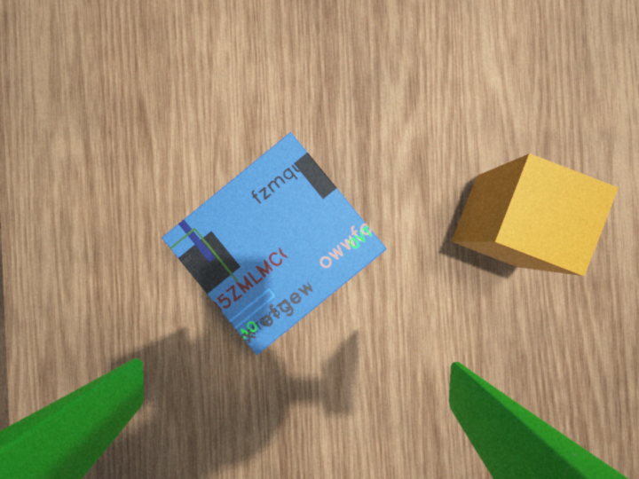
For the spot at pixel (457, 184) versus the cube at (536, 215), closer to the camera is the cube at (536, 215).
Looking through the camera, the box at (273, 243) is about sixteen centimetres away.
The distance separating the box at (273, 243) and the cube at (536, 215) is roughly fourteen centimetres.
From the lens, the spot at pixel (96, 343) is about nineteen centimetres away.
As far as I can tell, the spot at pixel (171, 286) is nineteen centimetres from the camera.
The depth of the spot at pixel (418, 310) is nineteen centimetres.
